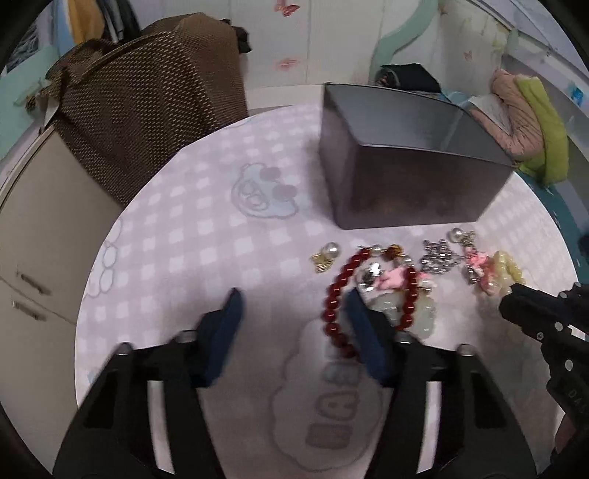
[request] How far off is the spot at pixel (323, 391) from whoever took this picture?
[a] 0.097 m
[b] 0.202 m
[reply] a
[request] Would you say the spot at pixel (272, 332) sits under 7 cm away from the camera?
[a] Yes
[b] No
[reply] b
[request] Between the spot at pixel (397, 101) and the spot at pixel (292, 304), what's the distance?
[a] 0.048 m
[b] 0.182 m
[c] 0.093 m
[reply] b
